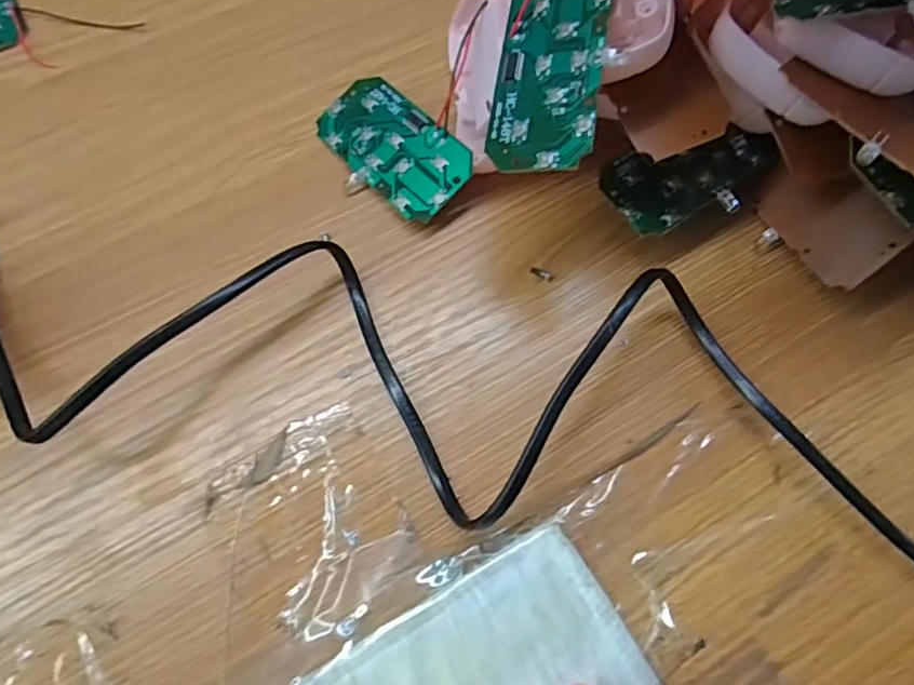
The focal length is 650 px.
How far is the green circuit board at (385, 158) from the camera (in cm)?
27.1
